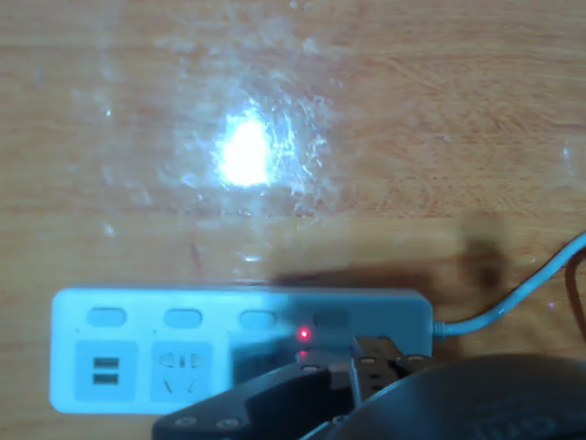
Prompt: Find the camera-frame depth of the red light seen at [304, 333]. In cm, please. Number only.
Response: 31.3

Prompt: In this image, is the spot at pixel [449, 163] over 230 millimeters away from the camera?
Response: yes

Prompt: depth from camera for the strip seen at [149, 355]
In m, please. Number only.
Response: 0.308

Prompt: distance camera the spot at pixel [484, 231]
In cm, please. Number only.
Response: 35.2

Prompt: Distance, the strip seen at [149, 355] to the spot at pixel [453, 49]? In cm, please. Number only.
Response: 25.9

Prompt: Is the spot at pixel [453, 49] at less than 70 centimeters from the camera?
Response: yes

